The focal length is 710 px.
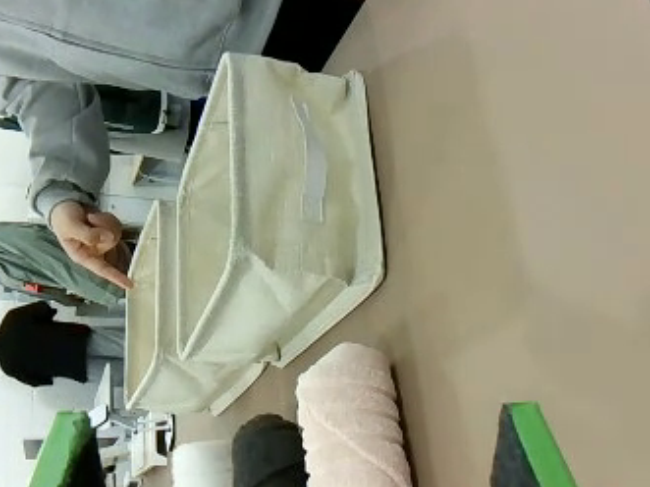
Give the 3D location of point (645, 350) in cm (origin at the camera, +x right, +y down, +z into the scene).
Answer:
(15.6, 5.2, 32.0)

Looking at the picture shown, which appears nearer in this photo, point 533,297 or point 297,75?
point 533,297

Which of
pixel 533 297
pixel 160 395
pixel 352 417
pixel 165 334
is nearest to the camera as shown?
pixel 533 297

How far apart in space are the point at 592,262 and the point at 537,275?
0.048 m

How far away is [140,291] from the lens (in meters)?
1.069

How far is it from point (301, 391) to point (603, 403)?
25.9cm

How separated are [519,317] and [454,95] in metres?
0.177

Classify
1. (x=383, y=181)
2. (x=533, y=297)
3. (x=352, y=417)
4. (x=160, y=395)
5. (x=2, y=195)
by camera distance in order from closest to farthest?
(x=533, y=297) < (x=352, y=417) < (x=383, y=181) < (x=160, y=395) < (x=2, y=195)

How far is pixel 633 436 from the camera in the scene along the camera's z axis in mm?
319

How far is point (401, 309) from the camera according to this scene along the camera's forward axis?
553 millimetres

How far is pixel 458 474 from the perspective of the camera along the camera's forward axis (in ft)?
1.491

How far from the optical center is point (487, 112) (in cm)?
46.5

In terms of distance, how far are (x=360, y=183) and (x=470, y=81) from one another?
150 millimetres

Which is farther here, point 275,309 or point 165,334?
point 165,334

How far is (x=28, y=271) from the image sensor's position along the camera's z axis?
2633mm

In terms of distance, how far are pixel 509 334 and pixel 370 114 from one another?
282mm

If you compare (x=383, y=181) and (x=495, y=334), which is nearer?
(x=495, y=334)

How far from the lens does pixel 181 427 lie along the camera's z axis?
1272 millimetres

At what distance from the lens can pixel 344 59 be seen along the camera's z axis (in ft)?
2.324

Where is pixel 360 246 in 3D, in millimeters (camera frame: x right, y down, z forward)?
(29, 2, 588)

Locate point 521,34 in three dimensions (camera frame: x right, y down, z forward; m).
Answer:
(0.127, -0.135, 0.436)

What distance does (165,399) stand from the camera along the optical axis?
959mm

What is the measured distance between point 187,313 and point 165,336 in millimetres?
37
